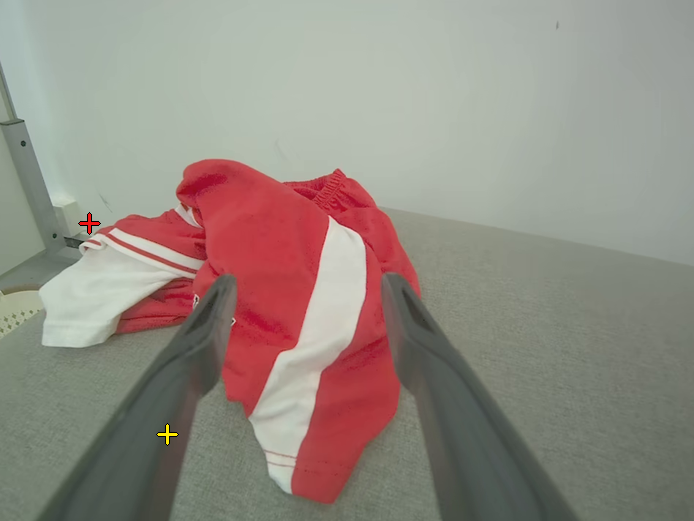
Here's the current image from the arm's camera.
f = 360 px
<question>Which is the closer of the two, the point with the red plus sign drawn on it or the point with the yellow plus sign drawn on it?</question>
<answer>The point with the yellow plus sign drawn on it</answer>
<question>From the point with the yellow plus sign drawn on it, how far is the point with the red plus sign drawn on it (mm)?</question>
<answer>1043 mm</answer>
